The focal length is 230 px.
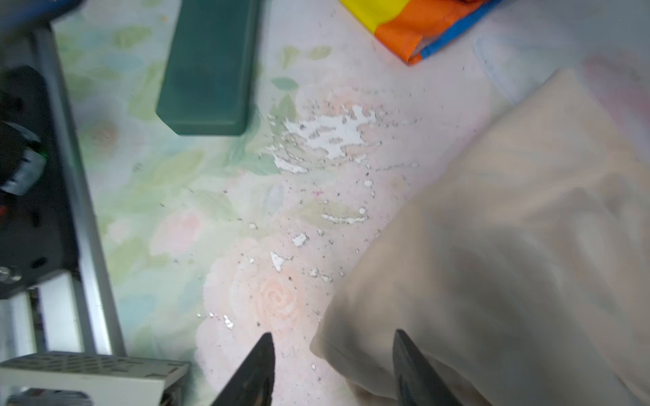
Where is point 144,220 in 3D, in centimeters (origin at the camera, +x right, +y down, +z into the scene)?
(-15.6, 0.8, 19.3)

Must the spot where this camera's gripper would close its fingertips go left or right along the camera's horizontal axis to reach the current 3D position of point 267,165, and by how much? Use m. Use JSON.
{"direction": "left", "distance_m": 0.056}

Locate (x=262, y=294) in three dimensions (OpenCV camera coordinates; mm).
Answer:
(-53, 63, 180)

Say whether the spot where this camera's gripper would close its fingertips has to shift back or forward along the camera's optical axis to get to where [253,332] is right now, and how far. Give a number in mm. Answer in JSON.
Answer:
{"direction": "forward", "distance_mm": 78}

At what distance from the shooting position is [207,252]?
18.7 centimetres

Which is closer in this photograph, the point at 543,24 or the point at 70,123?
the point at 70,123

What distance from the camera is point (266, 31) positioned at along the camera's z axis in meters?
0.258

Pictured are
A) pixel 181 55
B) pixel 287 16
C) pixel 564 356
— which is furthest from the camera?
pixel 287 16

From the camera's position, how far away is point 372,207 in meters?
0.204

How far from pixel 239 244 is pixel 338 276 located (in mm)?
86

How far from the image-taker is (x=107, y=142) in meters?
0.211

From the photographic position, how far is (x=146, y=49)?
24.3 cm

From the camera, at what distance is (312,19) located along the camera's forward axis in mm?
267

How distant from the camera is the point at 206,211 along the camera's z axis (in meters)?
0.197

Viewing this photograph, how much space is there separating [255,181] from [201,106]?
0.077m

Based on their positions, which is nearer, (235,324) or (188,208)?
(235,324)

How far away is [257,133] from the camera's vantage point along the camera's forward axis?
0.221 metres

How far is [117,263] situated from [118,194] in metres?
0.057

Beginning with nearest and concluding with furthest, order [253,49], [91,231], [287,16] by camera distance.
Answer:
1. [91,231]
2. [253,49]
3. [287,16]

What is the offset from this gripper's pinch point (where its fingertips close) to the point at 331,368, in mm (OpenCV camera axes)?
(2, 59, 74)

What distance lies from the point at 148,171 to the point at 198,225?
69mm

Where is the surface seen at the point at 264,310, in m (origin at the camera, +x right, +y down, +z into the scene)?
(-0.050, 0.073, 0.177)

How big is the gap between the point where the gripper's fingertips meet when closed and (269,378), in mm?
25

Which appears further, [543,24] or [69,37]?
[543,24]

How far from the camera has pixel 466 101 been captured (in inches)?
9.54

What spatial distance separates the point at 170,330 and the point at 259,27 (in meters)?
0.295

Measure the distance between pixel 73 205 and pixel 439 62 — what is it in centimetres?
37.9
